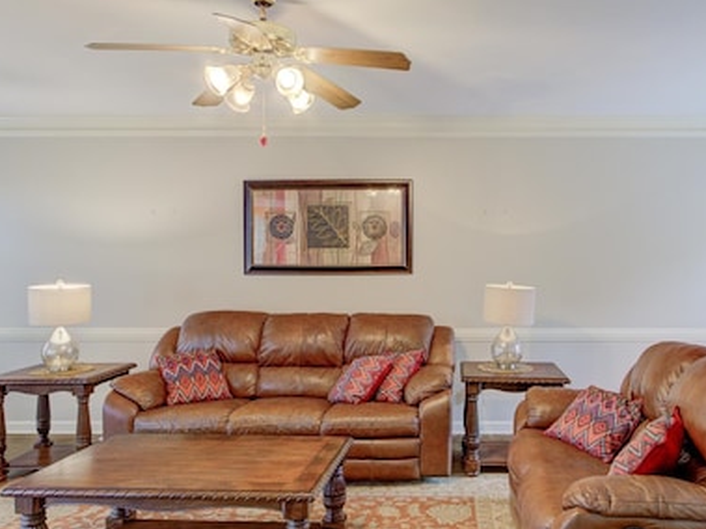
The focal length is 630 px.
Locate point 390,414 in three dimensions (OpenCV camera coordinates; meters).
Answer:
(0.23, 0.94, 3.94)

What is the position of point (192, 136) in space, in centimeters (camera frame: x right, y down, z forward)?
(-131, -104, 525)

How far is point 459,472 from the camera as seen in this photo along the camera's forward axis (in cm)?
414

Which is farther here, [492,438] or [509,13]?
[492,438]

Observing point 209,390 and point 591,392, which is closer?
point 591,392

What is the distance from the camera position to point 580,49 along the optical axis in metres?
3.49

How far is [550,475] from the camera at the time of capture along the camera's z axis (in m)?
2.60

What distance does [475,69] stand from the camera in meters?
3.86

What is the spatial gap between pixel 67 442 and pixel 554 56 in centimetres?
434

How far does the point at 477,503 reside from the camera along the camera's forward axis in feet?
11.8

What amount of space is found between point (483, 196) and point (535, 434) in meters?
2.34

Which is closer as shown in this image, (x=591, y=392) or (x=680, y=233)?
(x=591, y=392)

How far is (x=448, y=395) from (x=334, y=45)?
2199 millimetres

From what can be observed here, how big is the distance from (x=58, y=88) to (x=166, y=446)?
8.75 feet

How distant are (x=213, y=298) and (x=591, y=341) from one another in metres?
3.09

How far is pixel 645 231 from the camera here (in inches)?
198

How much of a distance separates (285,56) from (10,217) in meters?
3.62

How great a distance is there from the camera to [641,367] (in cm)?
327

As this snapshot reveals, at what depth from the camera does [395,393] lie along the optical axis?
4166 mm

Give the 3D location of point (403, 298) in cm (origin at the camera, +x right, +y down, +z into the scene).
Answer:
(41, 28, 516)

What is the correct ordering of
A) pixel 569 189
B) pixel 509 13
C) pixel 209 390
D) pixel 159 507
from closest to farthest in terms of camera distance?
pixel 159 507 → pixel 509 13 → pixel 209 390 → pixel 569 189

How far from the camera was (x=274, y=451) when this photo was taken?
2.99m

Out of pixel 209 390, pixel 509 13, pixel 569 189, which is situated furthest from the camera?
pixel 569 189
